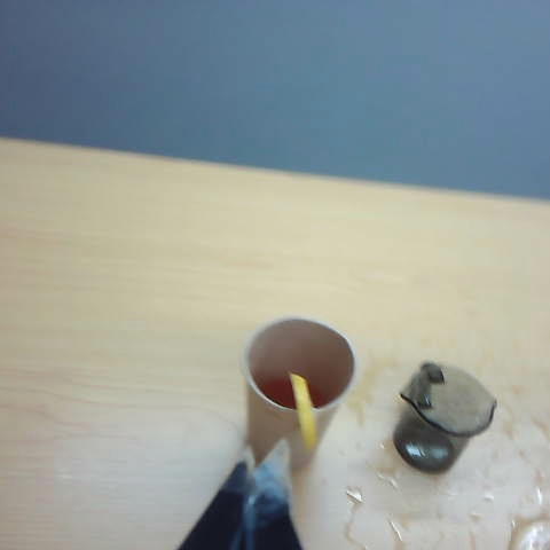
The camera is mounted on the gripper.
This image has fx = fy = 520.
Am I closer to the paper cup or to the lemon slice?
the lemon slice
